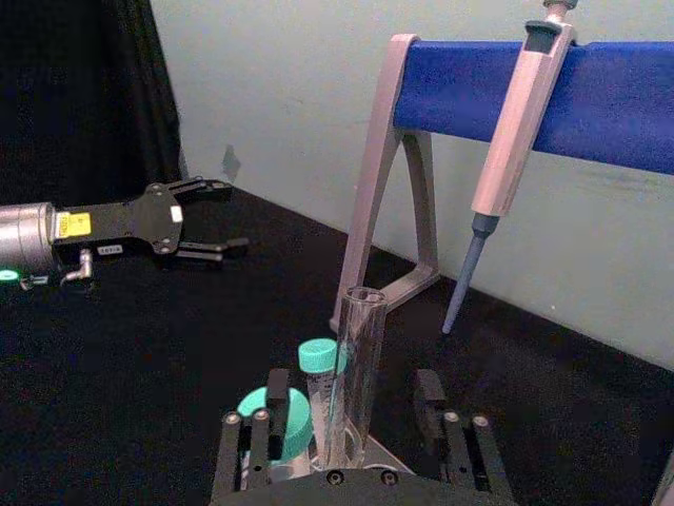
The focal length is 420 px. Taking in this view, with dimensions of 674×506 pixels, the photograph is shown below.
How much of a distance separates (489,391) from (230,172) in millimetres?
658

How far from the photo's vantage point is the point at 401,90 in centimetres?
34.6

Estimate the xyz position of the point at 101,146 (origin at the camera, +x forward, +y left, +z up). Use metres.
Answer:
(0.893, 0.506, 0.233)

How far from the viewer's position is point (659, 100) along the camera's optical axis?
0.227 metres

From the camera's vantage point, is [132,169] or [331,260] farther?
[132,169]

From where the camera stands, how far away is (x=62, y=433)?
12.62 inches

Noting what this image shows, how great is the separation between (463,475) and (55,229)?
34.1 cm

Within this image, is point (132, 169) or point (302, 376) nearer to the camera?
point (302, 376)

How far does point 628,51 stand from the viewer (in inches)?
9.31

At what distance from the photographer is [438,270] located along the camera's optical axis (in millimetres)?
532

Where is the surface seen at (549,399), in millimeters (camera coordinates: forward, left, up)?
(347, -181, -123)

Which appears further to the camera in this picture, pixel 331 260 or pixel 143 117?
pixel 143 117

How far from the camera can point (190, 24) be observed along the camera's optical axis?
29.60 inches

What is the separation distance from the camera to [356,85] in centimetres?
53.5

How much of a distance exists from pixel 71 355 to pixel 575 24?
545 mm

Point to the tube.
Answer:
(355, 357)

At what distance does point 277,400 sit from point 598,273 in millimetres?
373

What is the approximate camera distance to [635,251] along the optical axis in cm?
36.7
